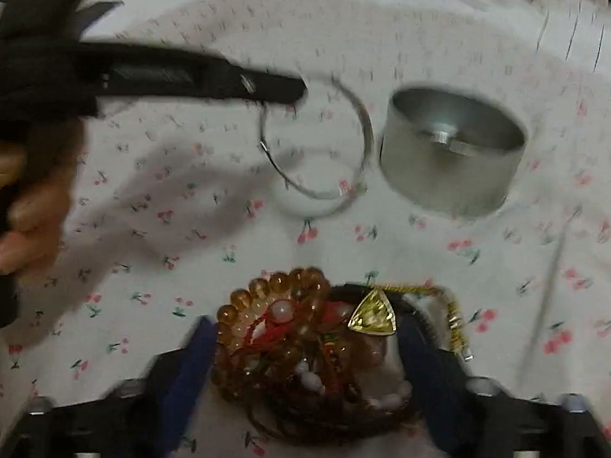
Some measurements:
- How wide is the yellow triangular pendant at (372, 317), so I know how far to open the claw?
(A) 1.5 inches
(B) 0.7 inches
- (B) 0.7 inches
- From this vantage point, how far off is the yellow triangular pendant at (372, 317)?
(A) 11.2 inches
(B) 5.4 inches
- (B) 5.4 inches
